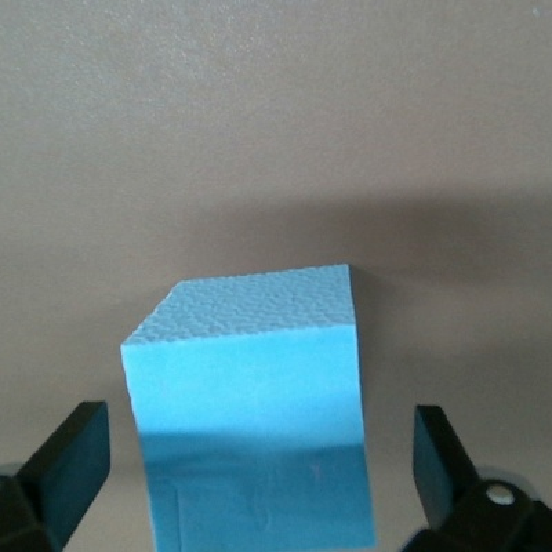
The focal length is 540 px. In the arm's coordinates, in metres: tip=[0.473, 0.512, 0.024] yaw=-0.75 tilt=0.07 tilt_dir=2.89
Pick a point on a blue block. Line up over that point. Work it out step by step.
Blue block: pixel (250, 443)
Where the gripper would land: (266, 417)
Error right in the picture ≈ 0.000 m
Error up in the picture ≈ 0.013 m (measured in the arm's xy plane; from this camera angle, the point appears below the landing spot)
Picture right, in the arm's axes = (cos(yaw), sin(yaw)) = (cos(-0.75), sin(-0.75)) = (0.732, -0.682)
Picture up, in the arm's axes = (-sin(yaw), cos(yaw)) = (0.682, 0.732)
Move = error right × picture right + error up × picture up = 0.000 × (0.732, -0.682) + 0.013 × (0.682, 0.732) = (0.009, 0.010) m
Target = tip + move = (0.473, 0.512) + (0.009, 0.010) = (0.482, 0.522) m
Length of the move = √(0.009² + 0.010²) = 0.013 m
Lined up before the move (within 0.02 m)? 0.013 < 0.02, so yes
